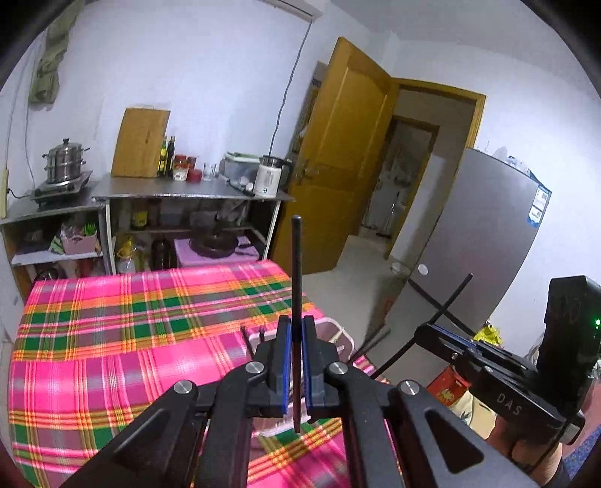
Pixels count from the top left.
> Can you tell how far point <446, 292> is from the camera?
0.960 m
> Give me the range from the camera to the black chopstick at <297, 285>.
0.112 m
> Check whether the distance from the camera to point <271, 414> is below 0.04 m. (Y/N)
N
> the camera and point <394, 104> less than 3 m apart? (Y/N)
Y
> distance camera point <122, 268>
1.118 m
